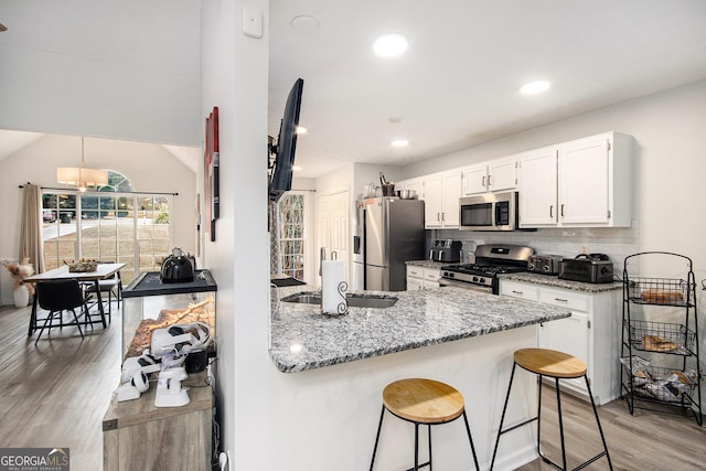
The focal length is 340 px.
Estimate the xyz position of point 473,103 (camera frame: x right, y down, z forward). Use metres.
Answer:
(1.01, -1.11, 2.87)

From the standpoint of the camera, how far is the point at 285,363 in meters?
1.11

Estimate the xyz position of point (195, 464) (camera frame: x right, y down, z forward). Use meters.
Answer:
(-0.62, 0.91, 1.36)

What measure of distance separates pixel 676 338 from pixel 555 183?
146 centimetres

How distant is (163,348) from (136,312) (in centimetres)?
28

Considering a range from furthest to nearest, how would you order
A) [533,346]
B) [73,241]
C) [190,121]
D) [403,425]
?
[73,241] → [190,121] → [533,346] → [403,425]

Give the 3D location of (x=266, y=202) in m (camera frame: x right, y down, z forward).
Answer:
(-0.31, -0.12, 1.22)

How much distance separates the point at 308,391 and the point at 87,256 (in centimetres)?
700

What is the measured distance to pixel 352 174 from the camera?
208 inches

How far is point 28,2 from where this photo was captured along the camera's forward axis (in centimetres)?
212

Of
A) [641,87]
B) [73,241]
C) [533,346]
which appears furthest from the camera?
[73,241]

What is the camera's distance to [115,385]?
2.94 m

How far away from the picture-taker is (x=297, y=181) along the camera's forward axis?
21.7ft

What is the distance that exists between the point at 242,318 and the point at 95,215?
693 centimetres

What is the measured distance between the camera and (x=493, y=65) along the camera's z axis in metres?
2.23

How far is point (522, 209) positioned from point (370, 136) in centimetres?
177

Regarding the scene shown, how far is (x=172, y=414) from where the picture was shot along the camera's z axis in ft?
4.32

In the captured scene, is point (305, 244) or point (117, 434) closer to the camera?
point (117, 434)

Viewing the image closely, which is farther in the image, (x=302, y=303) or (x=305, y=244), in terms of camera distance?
(x=305, y=244)

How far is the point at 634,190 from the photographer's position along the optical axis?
2.79 m

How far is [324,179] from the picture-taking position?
6.34 metres

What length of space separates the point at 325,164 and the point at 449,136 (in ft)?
7.21

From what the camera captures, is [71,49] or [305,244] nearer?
[71,49]
